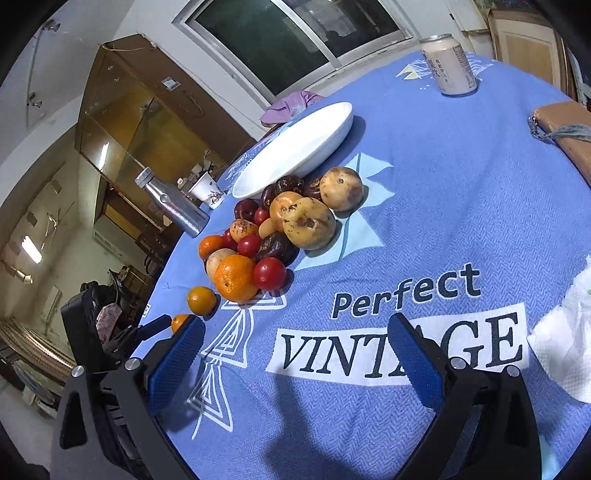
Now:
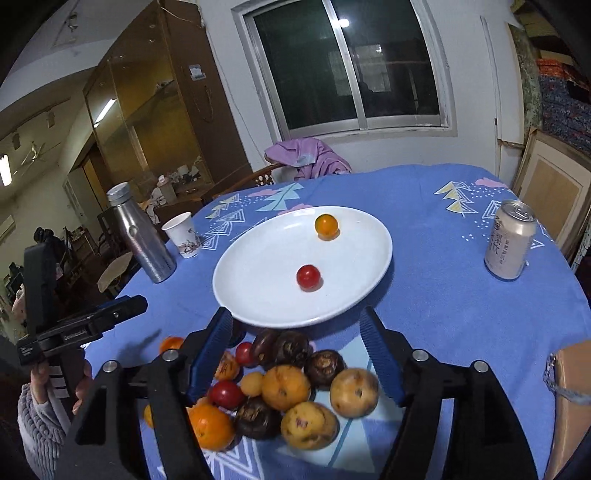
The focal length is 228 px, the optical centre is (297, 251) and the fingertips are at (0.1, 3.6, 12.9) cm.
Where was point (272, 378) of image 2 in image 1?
[274, 204]
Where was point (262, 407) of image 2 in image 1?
[274, 234]
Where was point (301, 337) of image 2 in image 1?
[294, 176]
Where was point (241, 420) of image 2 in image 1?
[259, 254]
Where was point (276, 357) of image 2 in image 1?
[277, 193]
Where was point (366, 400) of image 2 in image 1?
[348, 183]
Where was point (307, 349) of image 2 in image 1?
[301, 183]
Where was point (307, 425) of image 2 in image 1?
[297, 206]
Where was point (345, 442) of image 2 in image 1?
[349, 232]
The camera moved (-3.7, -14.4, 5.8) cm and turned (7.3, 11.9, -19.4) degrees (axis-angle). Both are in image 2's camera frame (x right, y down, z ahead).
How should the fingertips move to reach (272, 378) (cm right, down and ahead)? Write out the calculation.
Match in image 1: (274, 204)
Lens distortion: too large to triangulate
Depth by eye ≈ 17.5 cm
Right of the camera ≈ -2.2 cm
Down from the camera ≈ 11.0 cm
From the fingertips = (right, down, depth) - fingertips = (-2.2, 11.0, 17.5) - (0.1, 3.6, 12.9) = (-2.3, 7.4, 4.6) cm
Between the fingers? no
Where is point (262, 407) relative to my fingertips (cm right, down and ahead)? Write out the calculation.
Match in image 1: (274, 234)
Lens distortion: too large to triangulate
Depth by eye ≈ 16.8 cm
Right of the camera ≈ -3.1 cm
Down from the camera ≈ 13.9 cm
From the fingertips = (right, down, depth) - fingertips = (-3.1, 13.9, 16.8) - (0.1, 3.6, 12.9) = (-3.2, 10.3, 3.9) cm
Between the fingers? no
